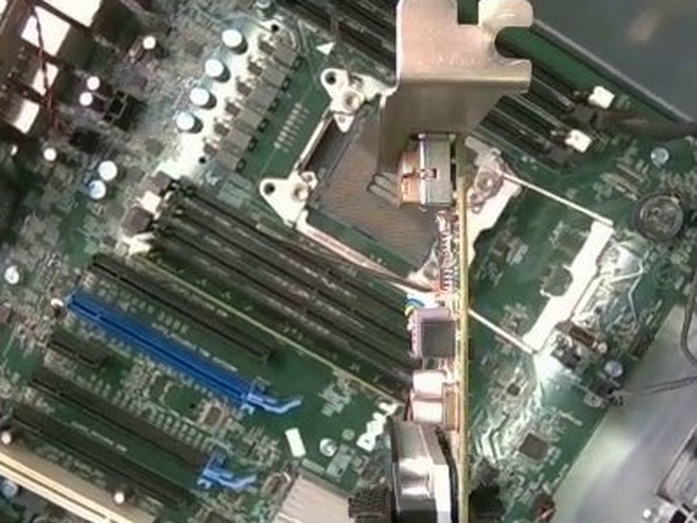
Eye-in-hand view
Is the spot at pixel (x=256, y=20) less than 180 millimetres out from the lens?

No.

Camera distance of the spot at pixel (x=630, y=435)? [millimetres] Digits only.

340

What is the depth value of the CPU socket @ (x=356, y=171)? [millimetres] Digits only.

315

camera to the spot at pixel (x=694, y=393) distance pls
[millimetres] Digits only.

338

